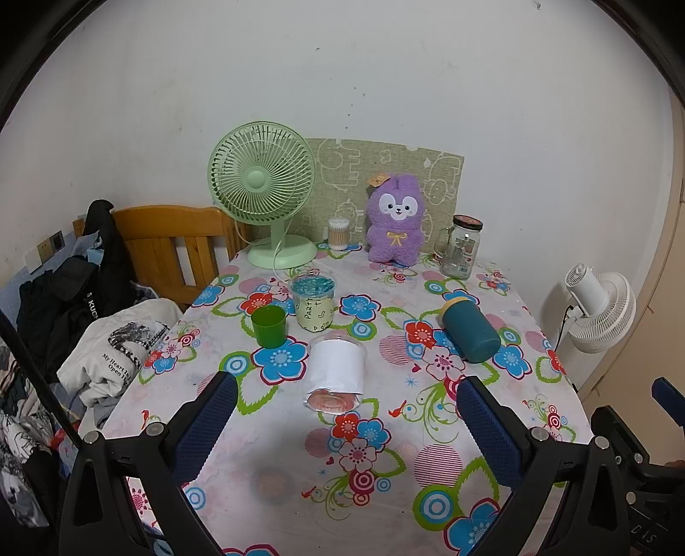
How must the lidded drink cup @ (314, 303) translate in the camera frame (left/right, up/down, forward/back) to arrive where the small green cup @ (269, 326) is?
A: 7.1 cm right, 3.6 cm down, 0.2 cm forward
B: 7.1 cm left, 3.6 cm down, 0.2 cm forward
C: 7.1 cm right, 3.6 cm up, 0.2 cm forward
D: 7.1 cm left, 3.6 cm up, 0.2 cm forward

B

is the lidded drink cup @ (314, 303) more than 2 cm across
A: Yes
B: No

A

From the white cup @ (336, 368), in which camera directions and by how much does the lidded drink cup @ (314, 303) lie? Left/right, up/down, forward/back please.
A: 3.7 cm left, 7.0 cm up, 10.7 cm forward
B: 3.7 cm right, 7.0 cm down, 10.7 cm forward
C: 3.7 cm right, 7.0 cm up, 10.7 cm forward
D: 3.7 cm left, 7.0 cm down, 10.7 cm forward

A

